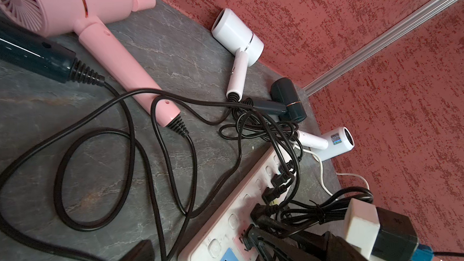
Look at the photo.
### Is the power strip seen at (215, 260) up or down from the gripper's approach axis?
down

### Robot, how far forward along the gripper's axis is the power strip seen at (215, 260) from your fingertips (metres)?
0.065

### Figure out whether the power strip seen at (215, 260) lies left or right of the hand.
left

